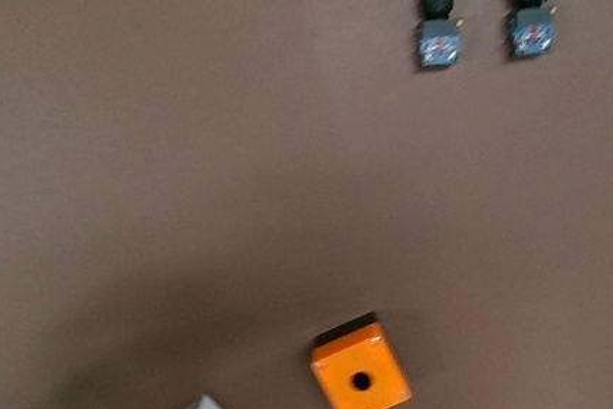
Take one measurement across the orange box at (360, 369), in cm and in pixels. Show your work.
True size ~ 7.8 cm
Edge pixels: (322, 387), (392, 354)
Size in the image = sqrt((392 - 322)**2 + (387 - 354)**2) = 77 px
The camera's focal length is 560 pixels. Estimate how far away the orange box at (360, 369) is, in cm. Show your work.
Distance = focal length * true size / size in the image = 560 * 7.8 / 77 = 56.7 cm
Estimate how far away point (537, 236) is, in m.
0.581
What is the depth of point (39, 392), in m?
0.619
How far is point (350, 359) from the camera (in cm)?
54.5
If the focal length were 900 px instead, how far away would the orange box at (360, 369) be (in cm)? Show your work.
Distance = focal length * true size / size in the image = 900 * 7.8 / 77 = 91.2 cm
